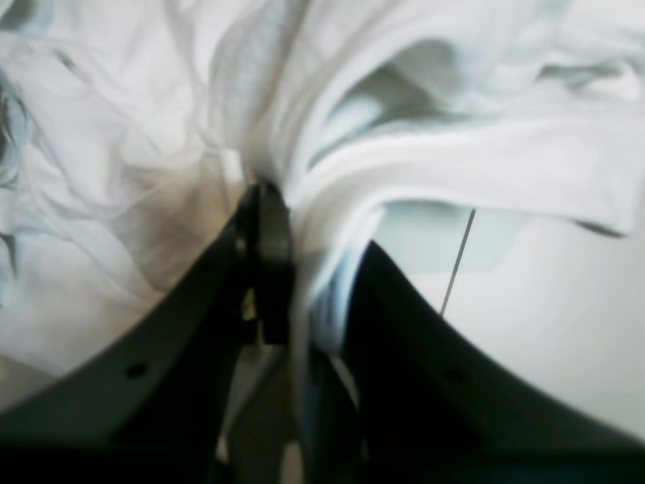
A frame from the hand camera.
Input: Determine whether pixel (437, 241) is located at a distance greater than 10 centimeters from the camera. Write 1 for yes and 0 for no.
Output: 1
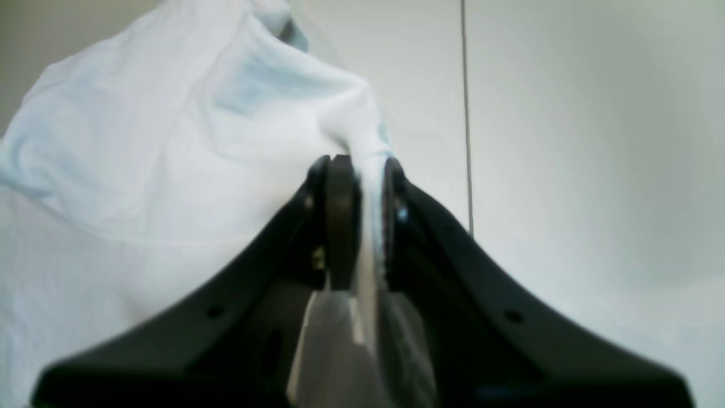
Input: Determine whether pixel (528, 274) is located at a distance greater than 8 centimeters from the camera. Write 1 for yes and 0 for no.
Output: 1
